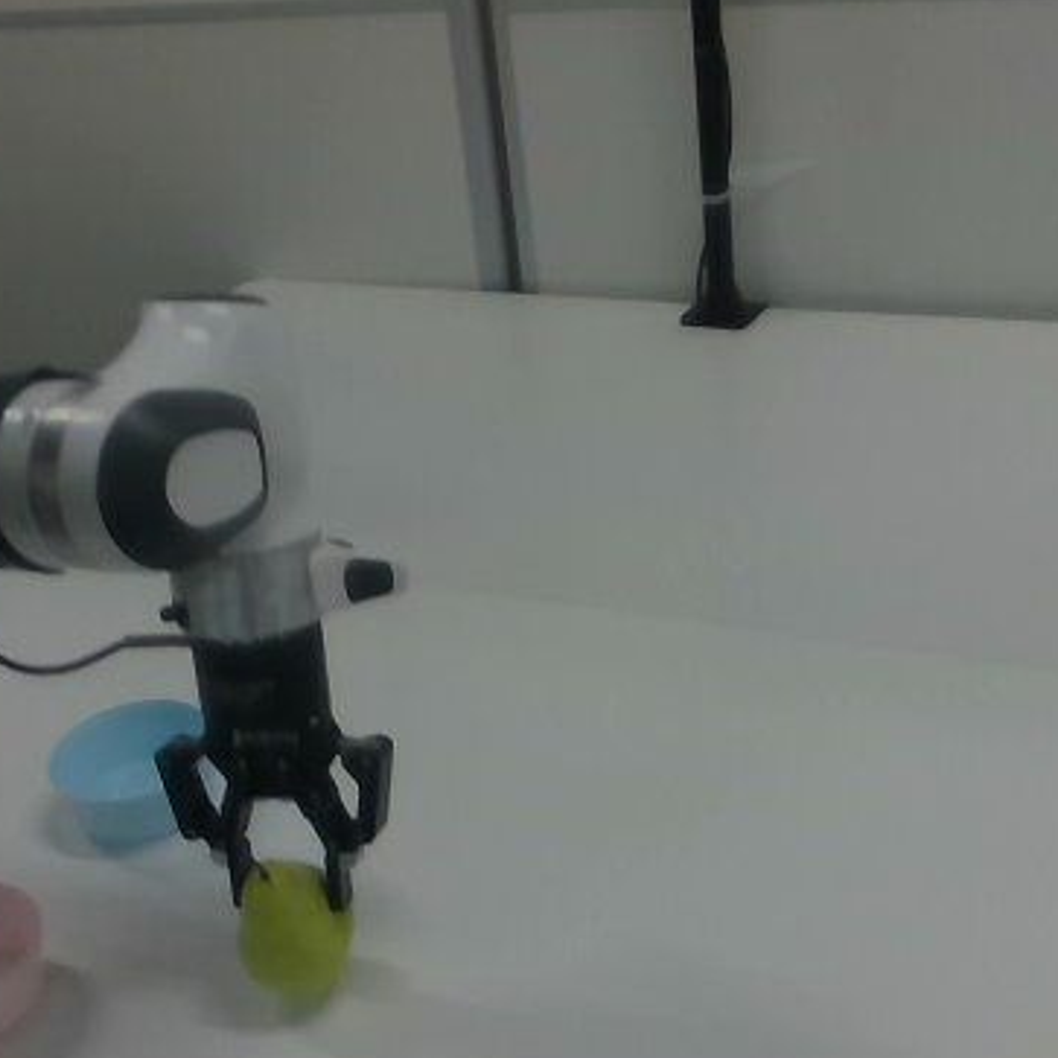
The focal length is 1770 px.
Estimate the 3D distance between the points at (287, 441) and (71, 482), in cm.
13.5
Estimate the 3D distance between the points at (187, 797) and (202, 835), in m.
0.025
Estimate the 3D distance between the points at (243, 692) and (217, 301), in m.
0.211
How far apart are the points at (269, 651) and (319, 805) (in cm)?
10.0
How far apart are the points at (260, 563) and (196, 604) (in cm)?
4.3
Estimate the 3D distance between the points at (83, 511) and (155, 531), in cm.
3.6
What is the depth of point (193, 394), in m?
0.880
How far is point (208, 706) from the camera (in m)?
0.987
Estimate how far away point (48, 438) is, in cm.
85.8
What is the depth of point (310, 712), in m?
0.989
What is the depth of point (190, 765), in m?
1.034
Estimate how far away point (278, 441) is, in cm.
93.5
